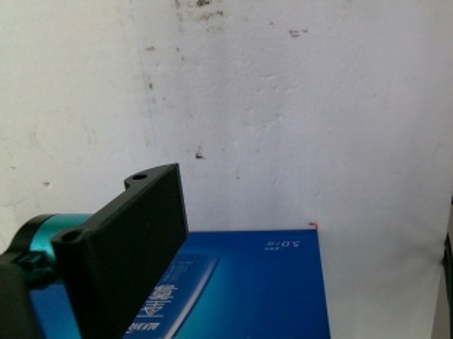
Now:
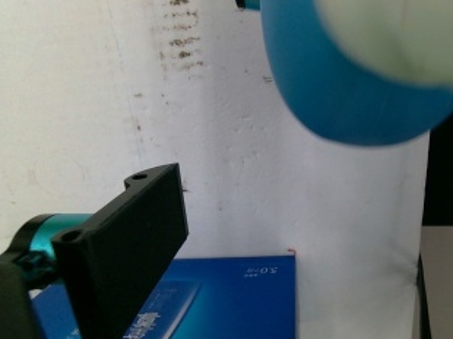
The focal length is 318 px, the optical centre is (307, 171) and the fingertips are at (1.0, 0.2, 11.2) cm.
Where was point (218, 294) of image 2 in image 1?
[237, 268]
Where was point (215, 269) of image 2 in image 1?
[233, 242]
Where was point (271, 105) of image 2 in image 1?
[297, 63]
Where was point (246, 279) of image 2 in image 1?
[266, 253]
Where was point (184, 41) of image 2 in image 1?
out of view
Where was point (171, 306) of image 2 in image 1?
[188, 278]
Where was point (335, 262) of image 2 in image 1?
[359, 238]
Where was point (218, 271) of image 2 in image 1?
[236, 244]
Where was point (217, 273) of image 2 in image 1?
[235, 247]
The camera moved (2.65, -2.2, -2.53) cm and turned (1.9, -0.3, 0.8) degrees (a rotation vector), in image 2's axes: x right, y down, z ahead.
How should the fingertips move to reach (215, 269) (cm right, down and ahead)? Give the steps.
Same point in image 1: (233, 242)
Lens distortion: small
Corrected for the turn = (233, 242) rotated by (-1.9, 0.3, -0.8) degrees = (235, 254)
Disparity in x = 235 - 215 = 20 px
Pixels from centre = 235 - 307 = -72 px
Depth = (focal length * move right - pixels from centre * move ahead) / disparity = (318 * 2.65 - (-72) * (-2.53)) / 20 = (842.7 - 182.16) / 20 = 660.54 / 20 = 33.0 cm
Right of the camera = (x - centre x) * depth / focal length = (215 - 307) * 33.0 / 318 = -9.5 cm
Down from the camera = (y - centre y) * depth / focal length = (269 - 171) * 33.0 / 318 = 10.2 cm
Offset = (right, down, depth) - fingertips = (-9.5, 10.2, 33.0) - (1.0, 0.2, 11.2) = (-10.5, 10.0, 21.8) cm
Would closing now pinch that exact spot? no
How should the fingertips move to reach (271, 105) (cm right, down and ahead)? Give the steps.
Same point in image 1: (297, 63)
Lens distortion: small
Corrected for the turn = (297, 63) rotated by (-1.9, 0.3, -0.8) degrees = (297, 75)
Disparity in y = 75 - 105 = -30 px
Pixels from centre = 75 - 171 = -96 px
Depth = (focal length * move down - pixels from centre * move ahead) / disparity = (318 * (-2.2) - (-96) * (-2.53)) / (-30) = (-699.6 - 242.88) / (-30) = -942.48 / (-30) = 31.4 cm
Right of the camera = (x - centre x) * depth / focal length = (271 - 307) * 31.4 / 318 = -3.6 cm
Down from the camera = (y - centre y) * depth / focal length = (105 - 171) * 31.4 / 318 = -6.5 cm
Offset = (right, down, depth) - fingertips = (-3.6, -6.5, 31.4) - (1.0, 0.2, 11.2) = (-4.6, -6.7, 20.2) cm
Would closing now pinch that exact spot? no
